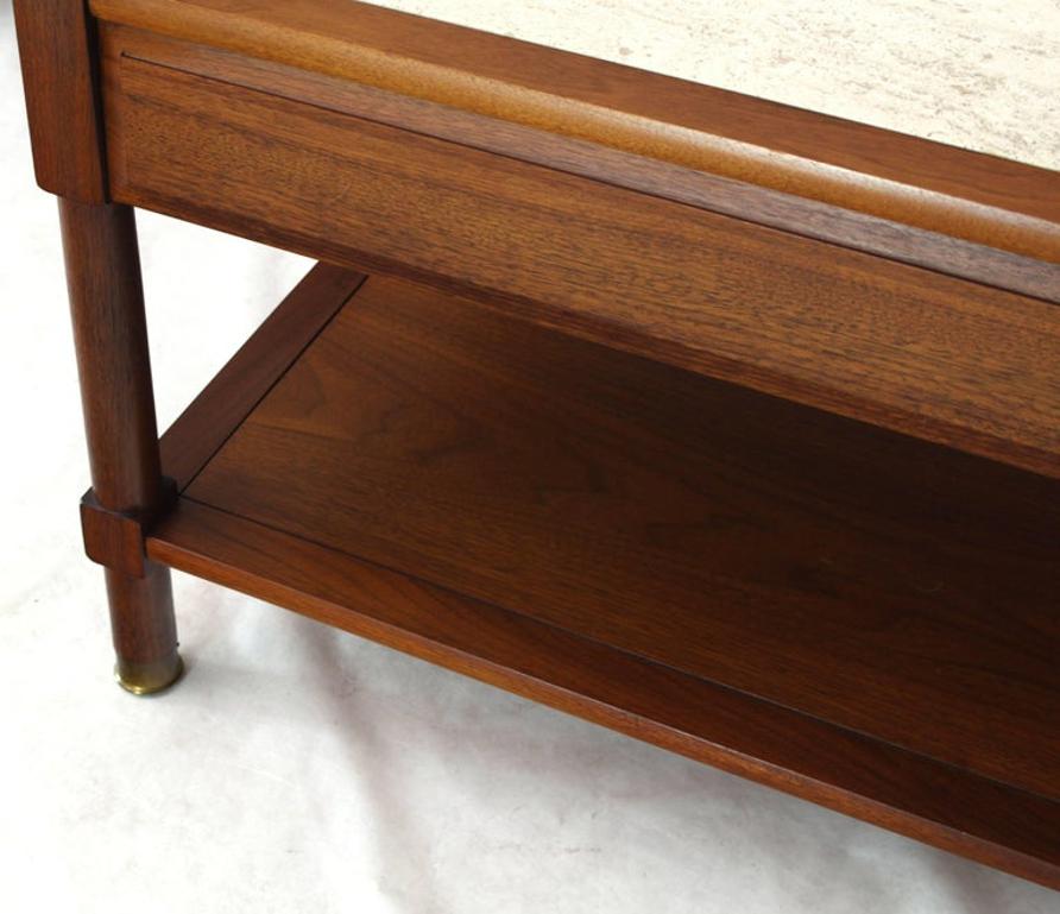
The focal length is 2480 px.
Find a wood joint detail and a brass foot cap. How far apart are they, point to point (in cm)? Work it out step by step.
Wood joint detail: pixel (121, 531), depth ≈ 138.1 cm
Brass foot cap: pixel (149, 674), depth ≈ 147.4 cm
Difference in the image plane ≈ 8.8 cm
Depth difference = 147.4 − 138.1 = 9.3 cm
Distance = √(difference in the image plane² + depth difference²) = √(8.8² + 9.3²) = 12.8 cm
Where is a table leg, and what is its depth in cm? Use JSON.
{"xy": [120, 422], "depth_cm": 133.7}
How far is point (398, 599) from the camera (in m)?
1.360
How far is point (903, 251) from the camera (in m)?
1.104
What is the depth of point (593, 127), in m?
1.105
